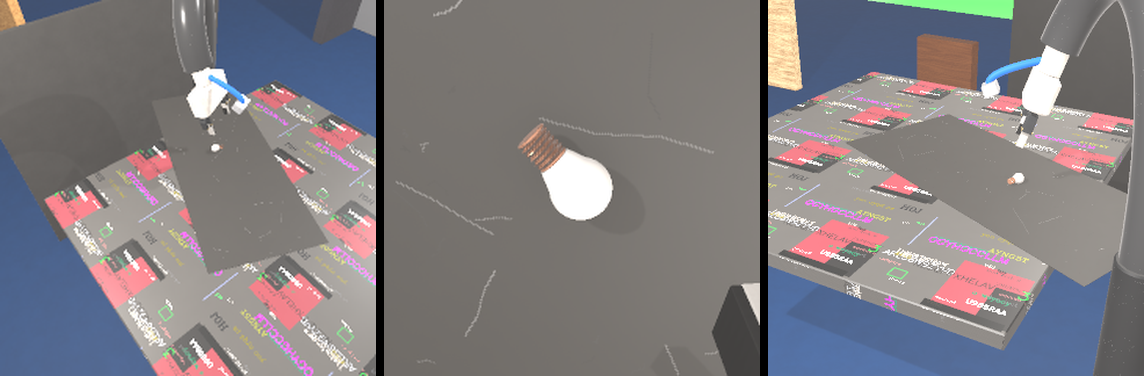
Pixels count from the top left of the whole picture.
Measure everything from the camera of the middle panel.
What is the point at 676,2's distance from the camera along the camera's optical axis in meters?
0.174

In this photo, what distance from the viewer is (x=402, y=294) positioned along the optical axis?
21.2 cm

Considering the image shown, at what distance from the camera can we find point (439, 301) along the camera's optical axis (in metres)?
0.212

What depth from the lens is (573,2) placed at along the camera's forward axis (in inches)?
6.87

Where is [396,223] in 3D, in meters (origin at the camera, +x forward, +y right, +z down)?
(0.201, -0.070, 0.014)

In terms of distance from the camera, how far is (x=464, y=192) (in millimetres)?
196

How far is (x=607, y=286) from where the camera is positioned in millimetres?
209

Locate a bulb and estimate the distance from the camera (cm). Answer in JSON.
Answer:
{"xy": [569, 176], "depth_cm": 17.4}

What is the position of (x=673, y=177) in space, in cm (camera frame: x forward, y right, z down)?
(19.3, 3.6, -0.3)

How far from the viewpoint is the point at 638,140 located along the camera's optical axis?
0.189m

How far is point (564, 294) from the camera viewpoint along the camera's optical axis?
21.0 cm
